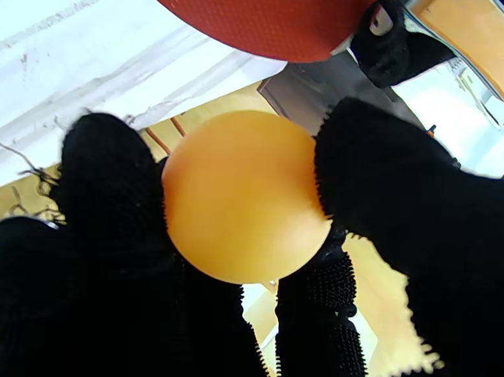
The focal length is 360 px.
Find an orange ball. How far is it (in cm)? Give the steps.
Location: (249, 225)
Edges: (226, 113), (259, 281)
Apparent size = sqrt((259 - 226)^2 + (281 - 113)^2) = 171 px
Real size ≈ 4.6 cm
Distance from the camera = focal length * real size / apparent size = 360 * 4.6 / 171 = 9.7 cm
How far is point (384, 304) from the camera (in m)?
0.72
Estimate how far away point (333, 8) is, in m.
0.16
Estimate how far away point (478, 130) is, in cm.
236.1
